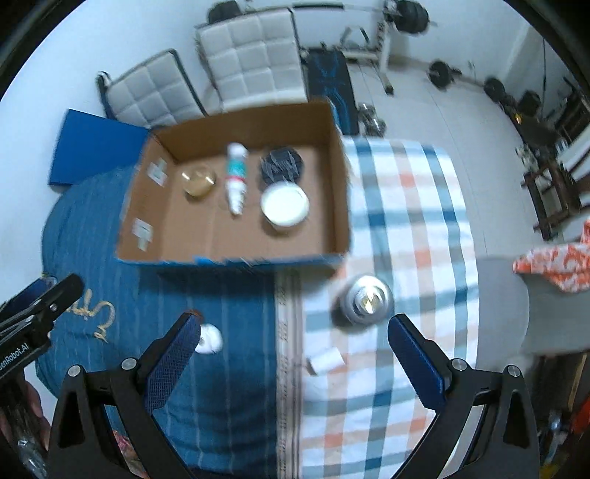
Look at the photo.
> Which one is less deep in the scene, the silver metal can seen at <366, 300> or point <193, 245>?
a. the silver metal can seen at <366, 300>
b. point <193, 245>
a
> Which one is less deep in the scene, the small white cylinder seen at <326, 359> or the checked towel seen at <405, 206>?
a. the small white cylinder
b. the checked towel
a
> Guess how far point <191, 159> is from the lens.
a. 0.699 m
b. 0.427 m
b
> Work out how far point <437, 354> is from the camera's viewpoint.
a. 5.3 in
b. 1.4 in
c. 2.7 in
c
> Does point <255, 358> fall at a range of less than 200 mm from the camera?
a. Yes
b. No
b
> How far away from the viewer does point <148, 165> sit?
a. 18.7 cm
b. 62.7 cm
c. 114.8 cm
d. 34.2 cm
d
